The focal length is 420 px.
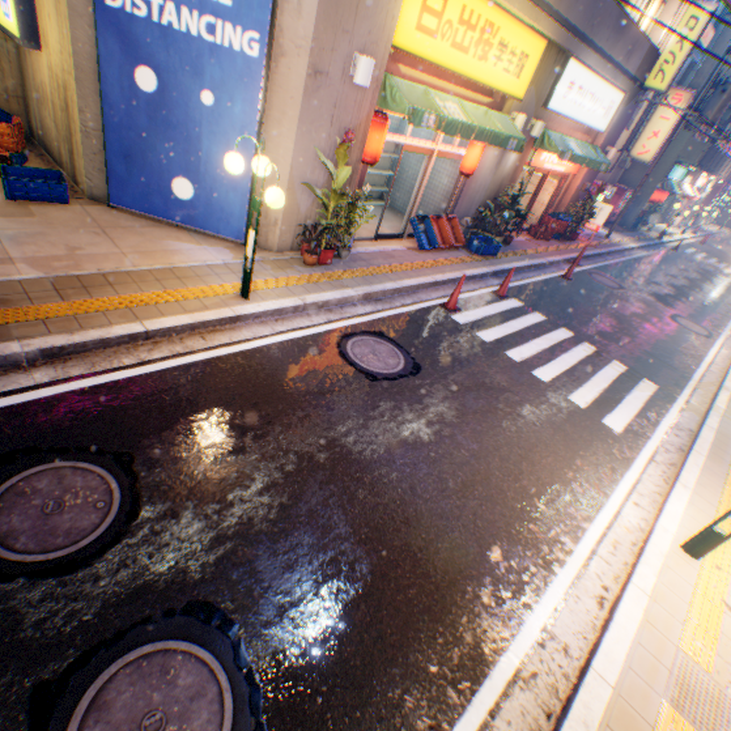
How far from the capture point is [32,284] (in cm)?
584

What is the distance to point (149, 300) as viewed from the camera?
6.34 meters

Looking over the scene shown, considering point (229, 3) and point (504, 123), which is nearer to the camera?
point (229, 3)

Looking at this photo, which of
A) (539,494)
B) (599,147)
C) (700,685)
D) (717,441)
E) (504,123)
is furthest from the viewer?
(599,147)

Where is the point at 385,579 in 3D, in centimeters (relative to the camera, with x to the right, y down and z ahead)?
(19, 215, 408)

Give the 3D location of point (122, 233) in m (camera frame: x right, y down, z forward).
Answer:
(-4.46, -2.40, 7.76)

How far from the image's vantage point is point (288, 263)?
8.79 meters

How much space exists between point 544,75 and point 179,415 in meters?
13.6

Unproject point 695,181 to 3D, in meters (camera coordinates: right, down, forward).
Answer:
(24.69, -13.72, 32.28)

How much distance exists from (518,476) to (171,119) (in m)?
8.20

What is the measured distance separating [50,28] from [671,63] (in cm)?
1912

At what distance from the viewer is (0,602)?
3.06 meters

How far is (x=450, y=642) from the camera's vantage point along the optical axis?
3.78 metres

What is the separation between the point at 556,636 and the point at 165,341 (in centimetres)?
599

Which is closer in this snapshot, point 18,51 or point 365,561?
point 365,561

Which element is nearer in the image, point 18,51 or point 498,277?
point 18,51

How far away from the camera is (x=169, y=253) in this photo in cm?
769

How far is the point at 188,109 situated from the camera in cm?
736

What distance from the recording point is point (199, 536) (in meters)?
3.90

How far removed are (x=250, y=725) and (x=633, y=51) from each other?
65.0 ft

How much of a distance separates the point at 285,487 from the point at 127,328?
10.4 feet

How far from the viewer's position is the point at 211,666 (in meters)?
3.12

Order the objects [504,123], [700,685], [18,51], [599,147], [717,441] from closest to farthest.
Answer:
1. [700,685]
2. [717,441]
3. [18,51]
4. [504,123]
5. [599,147]
